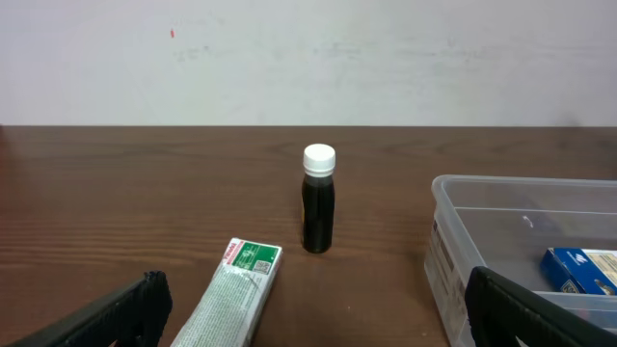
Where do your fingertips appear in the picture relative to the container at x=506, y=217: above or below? below
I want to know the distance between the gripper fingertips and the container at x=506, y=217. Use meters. 0.276 meters
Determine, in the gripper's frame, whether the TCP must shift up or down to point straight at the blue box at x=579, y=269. down
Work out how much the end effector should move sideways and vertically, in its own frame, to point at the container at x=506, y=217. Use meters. 0.188 meters right and 0.096 meters down
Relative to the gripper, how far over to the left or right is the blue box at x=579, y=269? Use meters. 0.238 meters right
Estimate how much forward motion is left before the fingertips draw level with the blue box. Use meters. 0.139 meters
